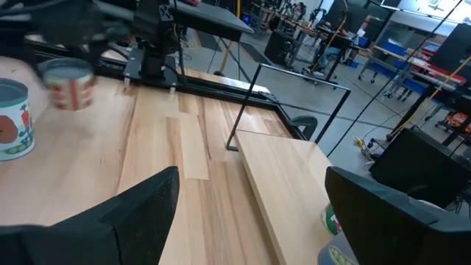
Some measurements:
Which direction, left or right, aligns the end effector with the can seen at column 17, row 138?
left
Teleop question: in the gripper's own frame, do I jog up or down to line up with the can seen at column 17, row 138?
down
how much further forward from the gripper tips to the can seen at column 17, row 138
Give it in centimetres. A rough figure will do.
19
